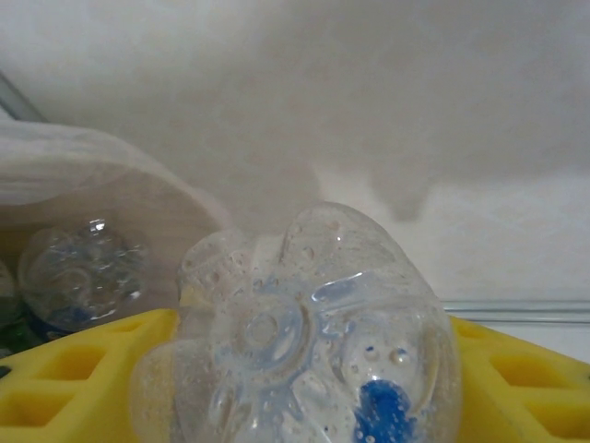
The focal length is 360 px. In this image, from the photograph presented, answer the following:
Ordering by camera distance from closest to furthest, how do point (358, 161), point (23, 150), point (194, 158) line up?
point (23, 150), point (358, 161), point (194, 158)

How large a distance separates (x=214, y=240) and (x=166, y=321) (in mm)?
23

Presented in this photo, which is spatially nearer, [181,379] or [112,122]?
[181,379]

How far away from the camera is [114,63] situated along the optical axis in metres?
0.360

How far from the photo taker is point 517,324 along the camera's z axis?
618 mm

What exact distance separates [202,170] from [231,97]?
5.07 inches

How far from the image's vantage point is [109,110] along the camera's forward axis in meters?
0.412

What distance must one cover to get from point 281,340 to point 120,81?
392mm

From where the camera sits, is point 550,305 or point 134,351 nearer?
point 134,351

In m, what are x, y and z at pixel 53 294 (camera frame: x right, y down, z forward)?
(-0.125, 0.039, 0.186)

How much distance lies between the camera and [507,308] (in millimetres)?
619

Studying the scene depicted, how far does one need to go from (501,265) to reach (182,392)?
570 mm

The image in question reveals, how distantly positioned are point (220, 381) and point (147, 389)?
15 mm

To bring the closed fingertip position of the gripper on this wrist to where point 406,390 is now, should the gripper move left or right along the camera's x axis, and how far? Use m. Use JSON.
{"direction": "right", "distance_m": 0.020}

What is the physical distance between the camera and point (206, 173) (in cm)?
47.5

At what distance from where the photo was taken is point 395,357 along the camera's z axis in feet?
0.224

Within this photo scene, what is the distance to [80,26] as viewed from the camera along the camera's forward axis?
1.096 ft

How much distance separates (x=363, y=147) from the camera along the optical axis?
39.5 cm

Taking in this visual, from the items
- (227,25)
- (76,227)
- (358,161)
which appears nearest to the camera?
(76,227)

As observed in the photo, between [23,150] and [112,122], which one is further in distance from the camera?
[112,122]

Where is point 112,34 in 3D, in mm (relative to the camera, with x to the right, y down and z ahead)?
(-169, -173, 335)

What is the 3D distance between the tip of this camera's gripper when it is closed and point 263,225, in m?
0.457

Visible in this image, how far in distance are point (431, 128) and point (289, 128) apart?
0.479 ft

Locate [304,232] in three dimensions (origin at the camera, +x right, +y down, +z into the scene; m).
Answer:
(0.003, 0.003, 0.085)

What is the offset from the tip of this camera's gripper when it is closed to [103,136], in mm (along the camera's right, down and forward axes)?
(-76, -63, 47)

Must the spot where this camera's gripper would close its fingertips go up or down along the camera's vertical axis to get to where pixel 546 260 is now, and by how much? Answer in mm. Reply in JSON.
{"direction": "down", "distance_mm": 28}

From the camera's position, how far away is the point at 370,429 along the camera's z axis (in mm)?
62
